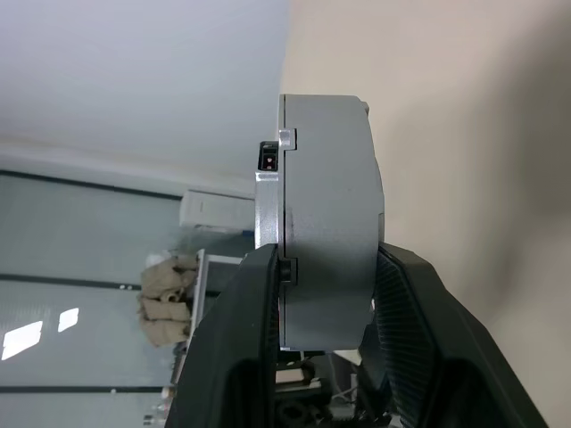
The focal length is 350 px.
**Question:** Please estimate how far the assembly at 321,224 lies from the spot at pixel 501,283.
1. 7.2 cm
2. 23.1 cm
3. 4.0 cm
4. 12.9 cm
**Answer:** 4. 12.9 cm

**Question:** Along the camera's optical axis, how much farther is the spot at pixel 534,35 than the assembly at 321,224?
1. 3.9 cm
2. 15.5 cm
3. 1.9 cm
4. 7.7 cm
**Answer:** 4. 7.7 cm

**Question:** Does the spot at pixel 319,172 appear closer to the camera than the spot at pixel 501,283 in this picture?
1. No
2. Yes
**Answer:** 2. Yes

